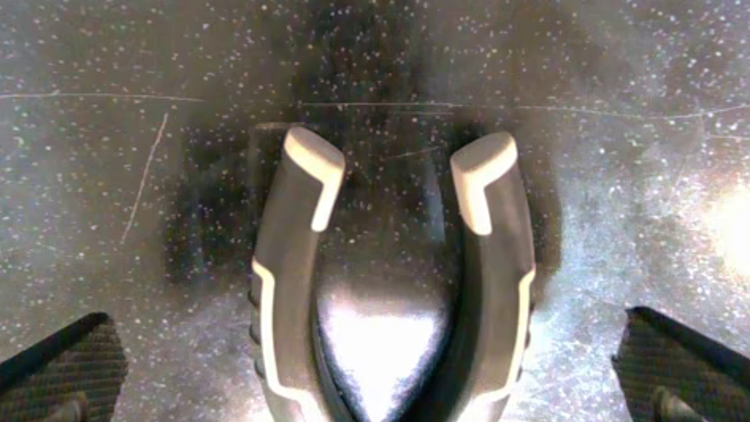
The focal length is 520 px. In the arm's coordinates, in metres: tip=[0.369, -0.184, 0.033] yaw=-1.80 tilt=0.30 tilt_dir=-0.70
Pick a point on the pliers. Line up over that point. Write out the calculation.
Pliers: pixel (457, 406)
Spot straight below the gripper: (352, 299)
Offset right in the picture ~ 0.022 m
Offset up in the picture ~ -0.020 m
Picture right, in the arm's axes = (cos(yaw), sin(yaw)) = (cos(-1.80), sin(-1.80)) = (-0.227, -0.974)
Picture up, in the arm's axes = (-sin(yaw), cos(yaw)) = (0.974, -0.227)
Move = offset right * picture right + offset up * picture up = 0.022 * (-0.227, -0.974) + (-0.020) * (0.974, -0.227) = (-0.024, -0.017) m
New position = tip + move = (0.369, -0.184) + (-0.024, -0.017) = (0.345, -0.201) m
Length of the move = sqrt((-0.024)**2 + (-0.017)**2) = 0.029 m
Lined up before moving (within 0.02 m)? 0.029 >= 0.02, so no
